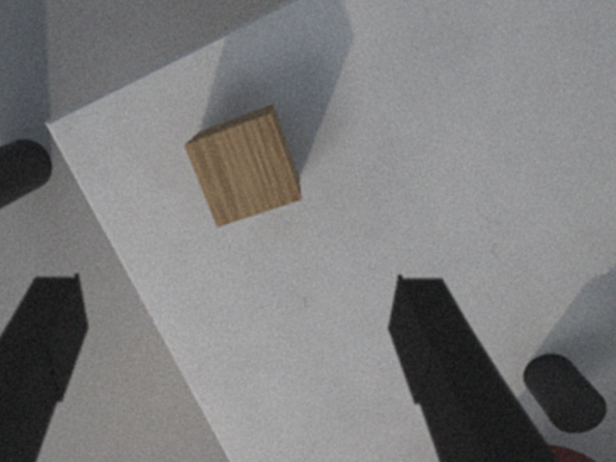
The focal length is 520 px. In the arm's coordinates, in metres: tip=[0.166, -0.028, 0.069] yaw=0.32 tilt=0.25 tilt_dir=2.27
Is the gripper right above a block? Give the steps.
Block: at (244, 165)
Spot straight below the gripper: (264, 172)
Offset right in the image ≈ -0.008 m
Offset up in the image ≈ 0.003 m
Image right, in the arm's axes = (cos(yaw), sin(yaw)) = (cos(0.32), sin(0.32)) = (0.949, 0.315)
Image up, in the arm's axes = (-sin(yaw), cos(yaw)) = (-0.315, 0.949)
Move = offset right * image right + offset up * image up = -0.008 * (0.949, 0.315) + 0.003 * (-0.315, 0.949) = (-0.009, 0.000) m
New position = tip + move = (0.166, -0.028) + (-0.009, 0.000) = (0.157, -0.028) m
Distance to move = sqrt((-0.009)^2 + 0.000^2) = 0.009 m
Lined up (within 0.02 m)? 0.009 < 0.02, so yes
